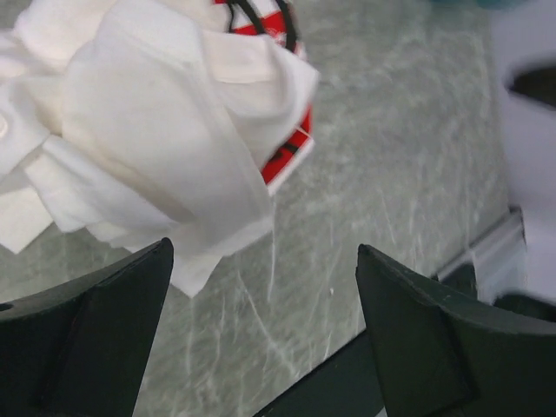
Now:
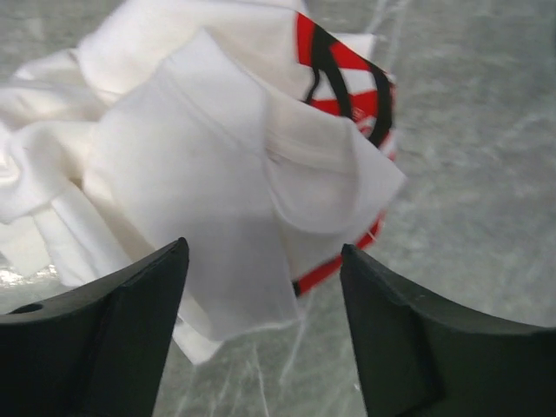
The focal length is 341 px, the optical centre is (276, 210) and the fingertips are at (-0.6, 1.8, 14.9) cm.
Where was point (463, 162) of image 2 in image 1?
[363, 84]
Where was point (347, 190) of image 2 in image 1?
[278, 89]
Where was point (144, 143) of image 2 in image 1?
[108, 84]
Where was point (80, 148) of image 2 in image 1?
[52, 99]
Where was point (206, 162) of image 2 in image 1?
[164, 88]
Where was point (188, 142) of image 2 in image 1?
[146, 75]
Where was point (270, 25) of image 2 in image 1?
out of view
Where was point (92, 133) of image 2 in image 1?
[60, 84]
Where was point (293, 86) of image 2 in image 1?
[215, 25]
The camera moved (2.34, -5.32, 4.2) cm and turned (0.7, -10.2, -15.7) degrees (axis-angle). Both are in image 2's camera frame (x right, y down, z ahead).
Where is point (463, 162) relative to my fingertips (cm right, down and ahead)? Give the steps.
Same point in image 1: (363, 84)
Lens distortion: small
Without the rotation = (363, 84) rotated by (-0.7, 10.2, 15.7) degrees = (464, 118)
Parallax in y = 118 - 162 = -44 px
Pixels from centre = 118 - 210 = -92 px
Depth = (focal length * move down - pixels from centre * move ahead) / parallax = (341 * (-5.32) - (-92) * 4.2) / (-44) = (-1814.12 - (-386.4)) / (-44) = -1427.72 / (-44) = 32.4 cm
Right of the camera: about 18.0 cm
Down from the camera: about -4.6 cm
From the fingertips = (right, down, depth) - fingertips = (18.0, -4.6, 32.4) - (-0.6, 1.8, 14.9) = (18.6, -6.4, 17.5) cm
Is that point where the fingertips would close? no
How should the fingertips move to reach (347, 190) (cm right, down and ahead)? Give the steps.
Same point in image 1: (278, 89)
Lens distortion: small
Without the rotation = (278, 89) rotated by (-0.7, 10.2, 15.7) degrees = (372, 104)
Parallax in y = 104 - 190 = -86 px
Pixels from centre = 104 - 210 = -106 px
Depth = (focal length * move down - pixels from centre * move ahead) / parallax = (341 * (-5.32) - (-106) * 4.2) / (-86) = (-1814.12 - (-445.2)) / (-86) = -1368.92 / (-86) = 15.9 cm
Right of the camera = (x - centre x) * depth / focal length = (347 - 276) * 15.9 / 341 = 3.3 cm
Down from the camera = (y - centre y) * depth / focal length = (190 - 210) * 15.9 / 341 = -0.9 cm
From the fingertips = (right, down, depth) - fingertips = (3.3, -0.9, 15.9) - (-0.6, 1.8, 14.9) = (3.9, -2.7, 1.0) cm
Is that point where the fingertips would close? no
